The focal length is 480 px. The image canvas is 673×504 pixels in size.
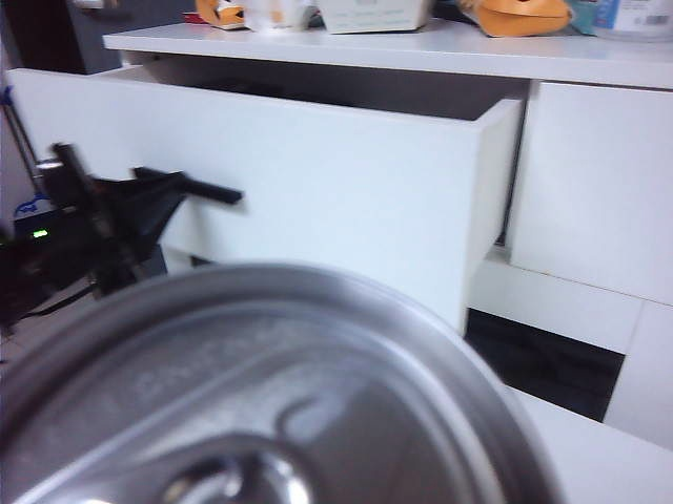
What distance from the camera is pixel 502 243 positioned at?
509mm

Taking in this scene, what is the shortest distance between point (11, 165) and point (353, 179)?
2319 mm

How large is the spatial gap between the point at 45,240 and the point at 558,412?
50.3 cm

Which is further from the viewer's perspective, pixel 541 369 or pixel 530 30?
pixel 541 369

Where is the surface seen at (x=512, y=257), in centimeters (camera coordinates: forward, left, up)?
(50.6, -18.0, -0.8)

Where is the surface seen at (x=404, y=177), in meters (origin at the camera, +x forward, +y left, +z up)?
(0.362, -0.047, 0.055)

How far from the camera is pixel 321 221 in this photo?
42.3 centimetres

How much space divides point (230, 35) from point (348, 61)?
21.0 cm

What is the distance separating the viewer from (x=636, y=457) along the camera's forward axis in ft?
1.442

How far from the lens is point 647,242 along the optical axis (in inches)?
16.80

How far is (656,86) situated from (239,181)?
357 mm

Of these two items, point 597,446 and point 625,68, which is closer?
point 625,68

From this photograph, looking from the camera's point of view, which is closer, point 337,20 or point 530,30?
point 530,30

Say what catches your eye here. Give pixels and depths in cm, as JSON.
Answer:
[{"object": "open drawer", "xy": [348, 198], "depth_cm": 39.7}]

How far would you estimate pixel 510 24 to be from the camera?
48.7 cm

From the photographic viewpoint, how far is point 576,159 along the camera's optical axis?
425 millimetres

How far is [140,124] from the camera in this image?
0.495m

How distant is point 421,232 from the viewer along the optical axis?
1.233ft
